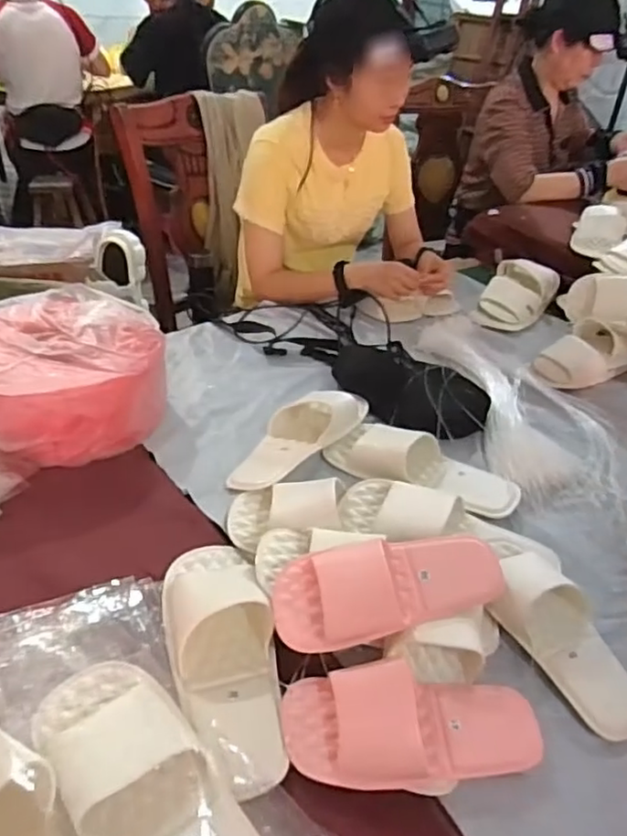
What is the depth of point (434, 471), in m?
0.83
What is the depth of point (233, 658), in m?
0.60
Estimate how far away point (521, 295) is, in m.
1.22
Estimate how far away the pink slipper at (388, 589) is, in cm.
63.7
